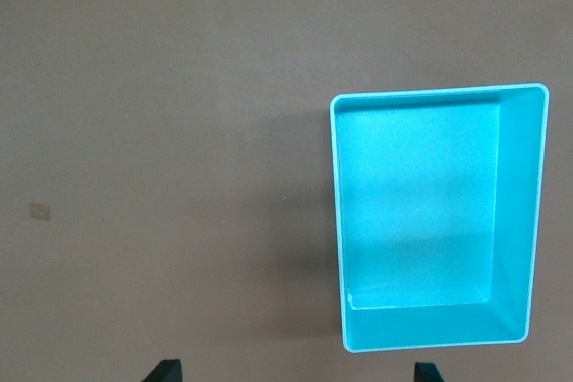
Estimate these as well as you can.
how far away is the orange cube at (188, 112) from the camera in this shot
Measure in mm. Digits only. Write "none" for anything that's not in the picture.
none
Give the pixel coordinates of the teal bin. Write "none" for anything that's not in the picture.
(438, 217)
